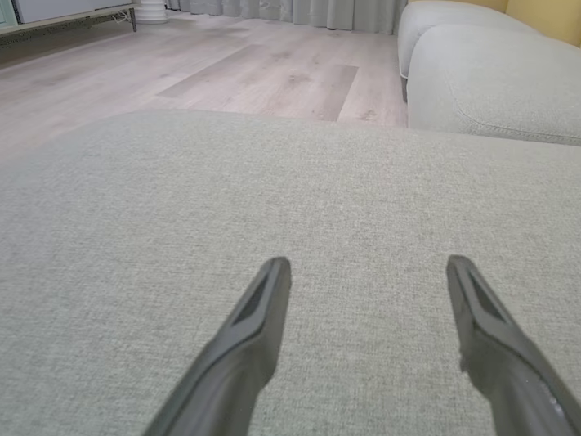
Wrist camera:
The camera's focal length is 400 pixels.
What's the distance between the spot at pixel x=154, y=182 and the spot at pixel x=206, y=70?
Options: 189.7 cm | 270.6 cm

189.7 cm

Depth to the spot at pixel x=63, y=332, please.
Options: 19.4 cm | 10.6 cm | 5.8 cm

19.4 cm

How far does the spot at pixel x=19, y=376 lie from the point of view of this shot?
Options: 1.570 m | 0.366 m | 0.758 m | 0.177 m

0.177 m

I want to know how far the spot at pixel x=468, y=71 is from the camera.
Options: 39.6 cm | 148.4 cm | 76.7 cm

76.7 cm

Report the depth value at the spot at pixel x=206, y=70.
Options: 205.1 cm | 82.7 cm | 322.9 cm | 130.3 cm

205.1 cm

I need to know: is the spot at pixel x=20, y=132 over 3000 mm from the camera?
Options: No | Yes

No

